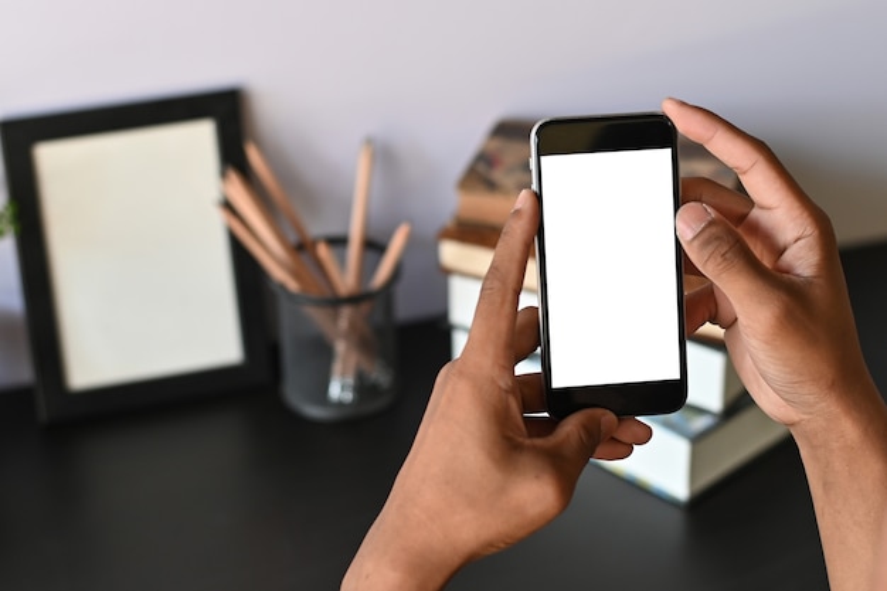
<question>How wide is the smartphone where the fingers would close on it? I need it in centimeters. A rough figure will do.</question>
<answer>7 cm, roughly.</answer>
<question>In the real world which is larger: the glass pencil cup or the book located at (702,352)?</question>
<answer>That's the book.</answer>
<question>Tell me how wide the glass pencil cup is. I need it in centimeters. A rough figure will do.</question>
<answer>Approximately 7 cm.</answer>
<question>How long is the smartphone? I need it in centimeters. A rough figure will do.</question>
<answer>Best guess, 14 cm.</answer>
